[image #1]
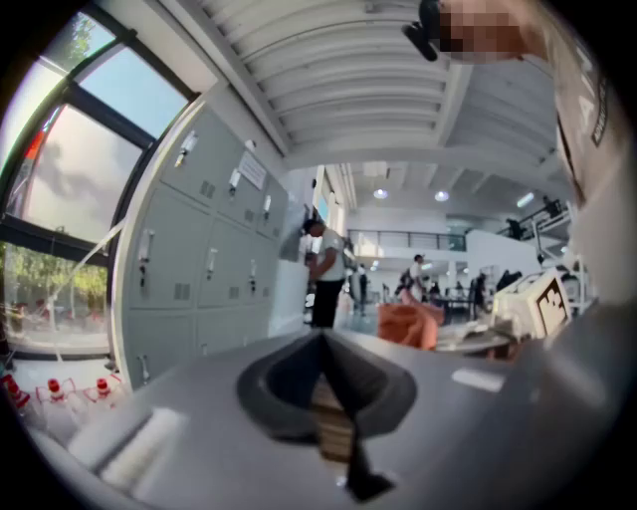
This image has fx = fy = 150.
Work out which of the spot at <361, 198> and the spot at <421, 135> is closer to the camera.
the spot at <421, 135>
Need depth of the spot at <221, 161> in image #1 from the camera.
0.6 metres
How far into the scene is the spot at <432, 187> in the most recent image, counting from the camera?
5.6 metres
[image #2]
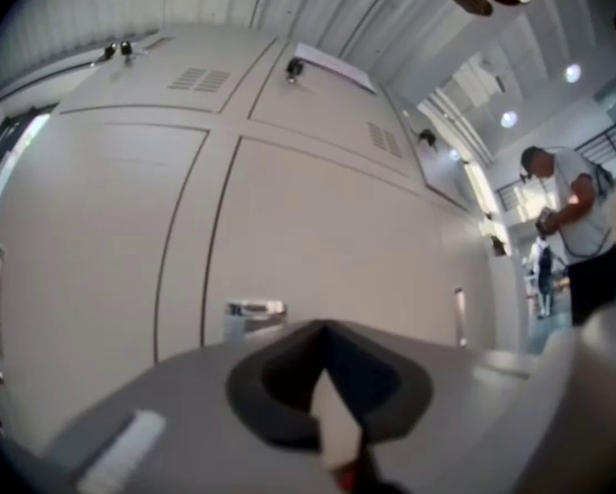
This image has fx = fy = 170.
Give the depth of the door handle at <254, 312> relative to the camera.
0.1 metres
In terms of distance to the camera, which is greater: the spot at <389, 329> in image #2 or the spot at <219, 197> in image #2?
the spot at <389, 329> in image #2
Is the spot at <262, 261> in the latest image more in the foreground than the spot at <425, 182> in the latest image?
yes
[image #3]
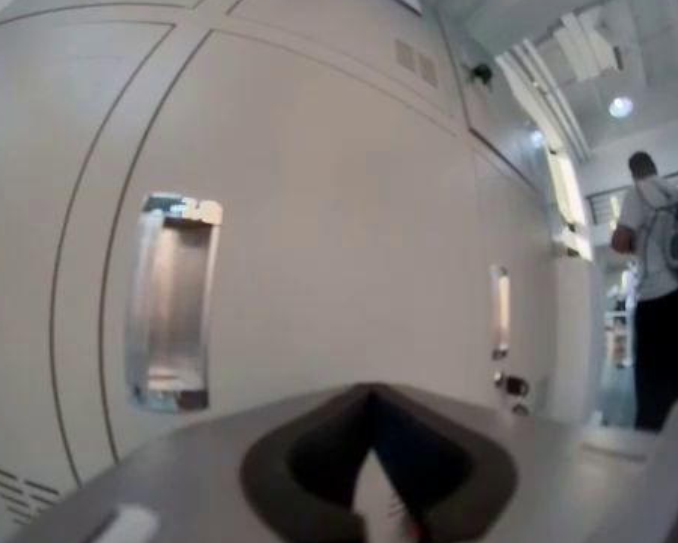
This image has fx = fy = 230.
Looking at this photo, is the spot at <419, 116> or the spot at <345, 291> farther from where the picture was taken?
the spot at <419, 116>
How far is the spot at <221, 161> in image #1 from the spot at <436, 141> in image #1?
2.1 metres
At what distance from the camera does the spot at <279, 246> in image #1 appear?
1.1 metres
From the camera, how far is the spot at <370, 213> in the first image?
7.1 metres
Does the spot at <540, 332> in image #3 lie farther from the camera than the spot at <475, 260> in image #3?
yes
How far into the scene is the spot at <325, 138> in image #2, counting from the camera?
0.2 metres
